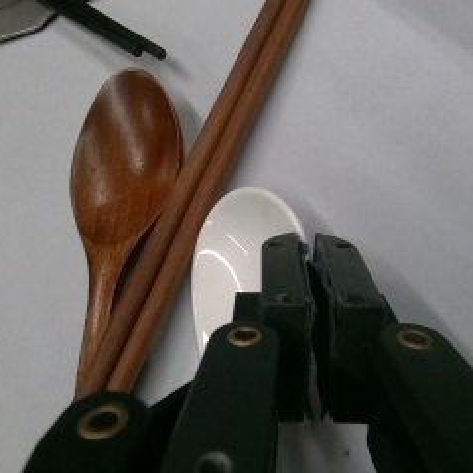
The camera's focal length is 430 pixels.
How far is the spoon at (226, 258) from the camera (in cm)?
11.1
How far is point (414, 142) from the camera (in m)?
0.136
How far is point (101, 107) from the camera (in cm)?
14.7
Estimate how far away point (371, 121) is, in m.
0.143
